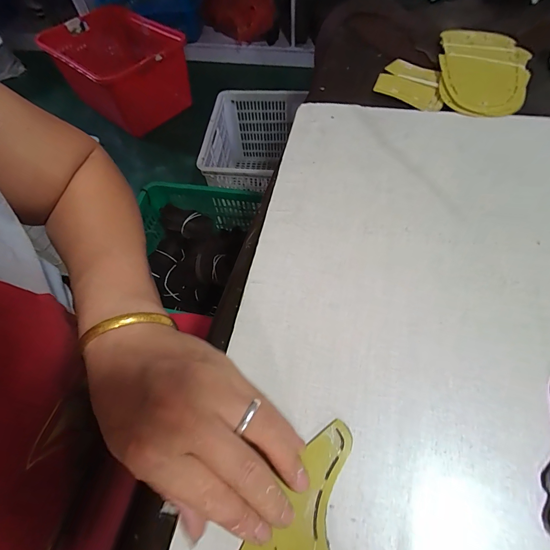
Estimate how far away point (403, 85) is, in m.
0.395
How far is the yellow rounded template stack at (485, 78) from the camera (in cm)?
39.9
